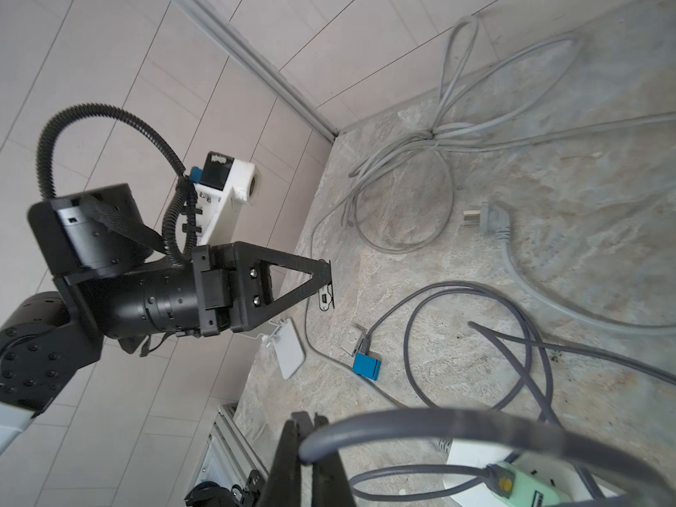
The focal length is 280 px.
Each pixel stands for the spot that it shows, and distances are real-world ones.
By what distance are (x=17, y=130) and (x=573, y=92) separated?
82.1 centimetres

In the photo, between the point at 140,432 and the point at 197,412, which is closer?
the point at 140,432

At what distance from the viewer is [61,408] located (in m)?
0.47

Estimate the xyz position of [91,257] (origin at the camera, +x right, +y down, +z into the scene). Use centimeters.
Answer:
(-19.4, 0.2, 19.9)

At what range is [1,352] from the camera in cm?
17.4

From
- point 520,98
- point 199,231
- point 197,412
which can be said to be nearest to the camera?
point 199,231

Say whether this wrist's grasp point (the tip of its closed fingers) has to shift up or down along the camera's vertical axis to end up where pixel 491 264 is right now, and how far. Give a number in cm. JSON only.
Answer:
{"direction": "up", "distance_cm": 4.2}

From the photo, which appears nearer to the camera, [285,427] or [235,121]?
[285,427]

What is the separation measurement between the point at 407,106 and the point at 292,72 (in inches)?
10.47

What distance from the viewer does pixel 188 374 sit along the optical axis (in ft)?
2.01

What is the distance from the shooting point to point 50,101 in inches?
17.39

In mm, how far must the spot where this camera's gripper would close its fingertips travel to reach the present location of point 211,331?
144

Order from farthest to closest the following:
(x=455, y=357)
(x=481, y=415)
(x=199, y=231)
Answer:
(x=455, y=357), (x=199, y=231), (x=481, y=415)

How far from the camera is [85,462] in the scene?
0.50m

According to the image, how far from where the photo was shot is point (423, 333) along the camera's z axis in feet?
1.31

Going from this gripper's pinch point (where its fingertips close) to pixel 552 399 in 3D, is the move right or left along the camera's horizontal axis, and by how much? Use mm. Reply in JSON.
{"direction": "right", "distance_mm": 212}

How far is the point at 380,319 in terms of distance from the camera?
17.73 inches

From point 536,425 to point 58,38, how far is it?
0.75 meters

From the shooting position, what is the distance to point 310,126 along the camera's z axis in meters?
0.76

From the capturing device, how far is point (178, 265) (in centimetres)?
23.2

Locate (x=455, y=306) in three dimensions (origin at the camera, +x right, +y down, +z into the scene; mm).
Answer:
(147, 66, 386)

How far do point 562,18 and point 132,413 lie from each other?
3.164ft

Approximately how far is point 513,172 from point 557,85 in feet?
0.38

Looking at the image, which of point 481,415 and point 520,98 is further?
point 520,98

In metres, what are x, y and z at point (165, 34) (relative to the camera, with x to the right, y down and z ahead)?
(-0.344, -0.405, 0.542)

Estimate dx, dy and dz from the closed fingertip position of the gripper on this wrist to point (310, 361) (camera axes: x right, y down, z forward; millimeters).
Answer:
(-43, 136, 433)

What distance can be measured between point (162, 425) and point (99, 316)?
1.705 ft
